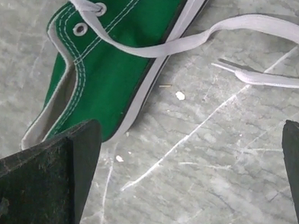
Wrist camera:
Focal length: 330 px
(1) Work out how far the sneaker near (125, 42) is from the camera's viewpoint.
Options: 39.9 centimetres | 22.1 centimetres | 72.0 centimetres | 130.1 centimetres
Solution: 22.1 centimetres
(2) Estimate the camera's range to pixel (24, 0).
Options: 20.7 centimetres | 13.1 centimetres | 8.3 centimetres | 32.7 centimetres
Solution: 32.7 centimetres
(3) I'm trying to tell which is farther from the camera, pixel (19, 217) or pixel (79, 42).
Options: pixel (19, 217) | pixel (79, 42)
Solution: pixel (79, 42)
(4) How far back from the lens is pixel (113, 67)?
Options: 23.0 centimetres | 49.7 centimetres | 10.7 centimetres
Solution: 23.0 centimetres
